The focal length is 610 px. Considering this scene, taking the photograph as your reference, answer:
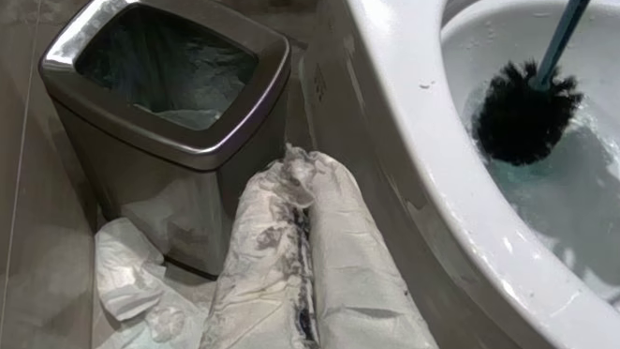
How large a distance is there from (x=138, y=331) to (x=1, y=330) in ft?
0.92

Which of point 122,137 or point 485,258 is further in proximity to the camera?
point 122,137

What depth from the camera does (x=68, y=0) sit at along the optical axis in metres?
0.79

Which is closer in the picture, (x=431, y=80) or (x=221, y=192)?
(x=431, y=80)

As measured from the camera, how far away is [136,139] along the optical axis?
555 millimetres

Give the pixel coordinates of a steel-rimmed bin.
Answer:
[163, 102]

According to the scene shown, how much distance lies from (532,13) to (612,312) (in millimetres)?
313

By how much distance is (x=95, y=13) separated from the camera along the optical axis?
0.63 m

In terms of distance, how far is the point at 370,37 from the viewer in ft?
1.54

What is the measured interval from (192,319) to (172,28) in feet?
1.11

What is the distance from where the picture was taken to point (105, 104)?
56.0cm

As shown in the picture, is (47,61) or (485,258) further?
(47,61)

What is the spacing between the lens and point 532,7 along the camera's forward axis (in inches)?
22.91

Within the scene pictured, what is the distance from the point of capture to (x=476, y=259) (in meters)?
0.38

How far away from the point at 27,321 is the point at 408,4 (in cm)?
40.8

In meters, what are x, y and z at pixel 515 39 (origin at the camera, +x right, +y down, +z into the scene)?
(0.187, -0.123, 0.595)

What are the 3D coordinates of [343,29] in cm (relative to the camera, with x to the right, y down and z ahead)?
(2.6, -11.5, 50.1)

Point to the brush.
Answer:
(524, 120)

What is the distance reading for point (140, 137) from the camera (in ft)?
1.80
